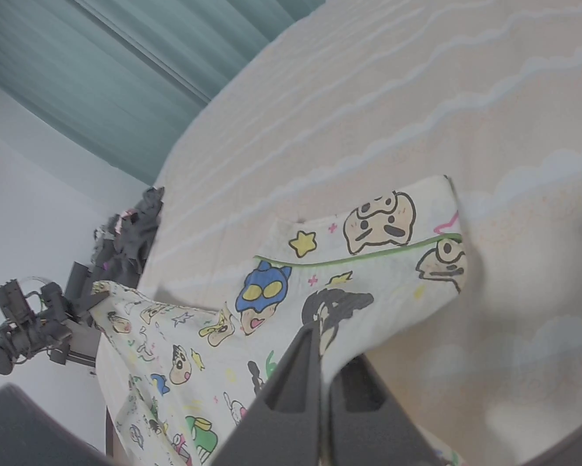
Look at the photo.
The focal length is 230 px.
Need the closer of the point at [309, 265] and the point at [388, 251] to the camera. Answer: point at [388, 251]
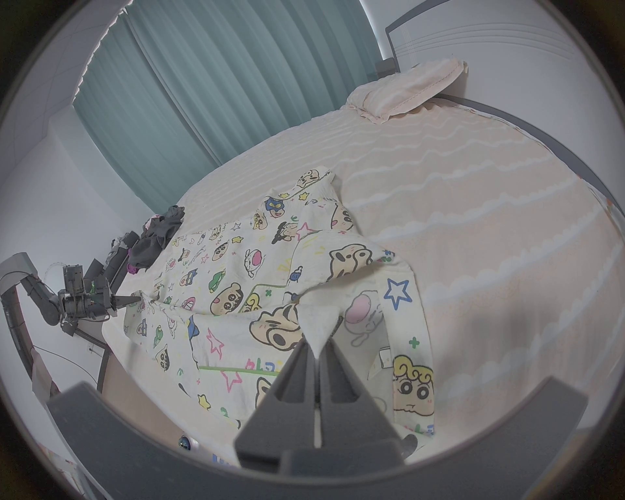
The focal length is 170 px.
Need the closer of the point at [432, 327] and the point at [222, 230] to the camera. Answer: point at [432, 327]
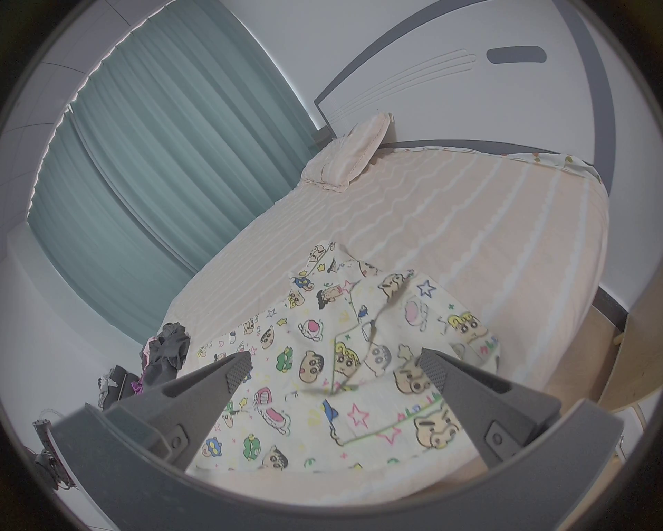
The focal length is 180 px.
Need the closer of the point at [403, 120] and the point at [247, 243] to the camera. Answer: point at [403, 120]
